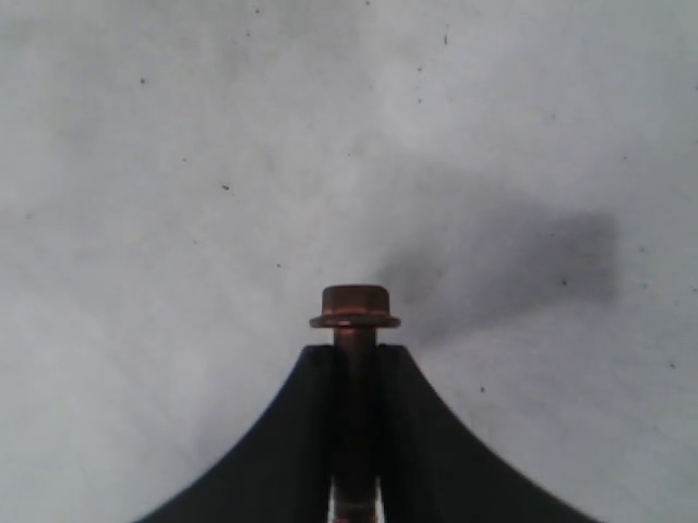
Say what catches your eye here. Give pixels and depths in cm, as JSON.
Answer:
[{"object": "copper bolt", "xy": [354, 311], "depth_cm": 10.8}]

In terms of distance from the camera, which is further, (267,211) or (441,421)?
(267,211)

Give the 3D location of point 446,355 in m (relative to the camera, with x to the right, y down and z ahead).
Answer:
(0.027, 0.032, 0.148)

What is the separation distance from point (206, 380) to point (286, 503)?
3.70 inches

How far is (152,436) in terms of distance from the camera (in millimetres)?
152

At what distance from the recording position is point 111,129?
0.477ft

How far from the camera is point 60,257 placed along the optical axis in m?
0.15

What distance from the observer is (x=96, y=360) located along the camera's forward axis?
0.495 ft

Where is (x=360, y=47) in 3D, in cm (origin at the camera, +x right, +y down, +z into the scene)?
(0.3, -5.0, 14.2)

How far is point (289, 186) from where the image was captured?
14.5cm

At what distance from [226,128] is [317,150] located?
0.03 meters

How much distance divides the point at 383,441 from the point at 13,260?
0.11 metres

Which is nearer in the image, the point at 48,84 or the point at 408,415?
the point at 408,415

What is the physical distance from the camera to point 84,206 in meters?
0.15

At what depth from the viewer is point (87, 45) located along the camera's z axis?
0.14 m

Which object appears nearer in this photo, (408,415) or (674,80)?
(408,415)

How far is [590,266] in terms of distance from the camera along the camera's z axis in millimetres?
145

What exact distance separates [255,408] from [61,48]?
0.11m
